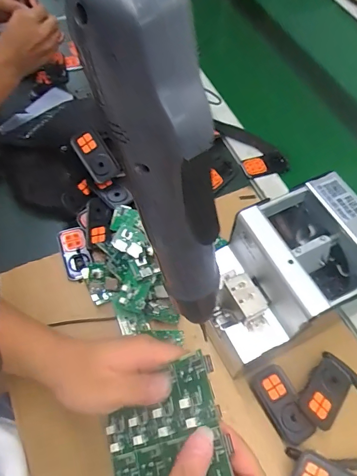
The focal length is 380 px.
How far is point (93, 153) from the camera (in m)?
0.509
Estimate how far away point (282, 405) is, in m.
0.394
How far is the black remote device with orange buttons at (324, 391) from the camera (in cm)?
41.1
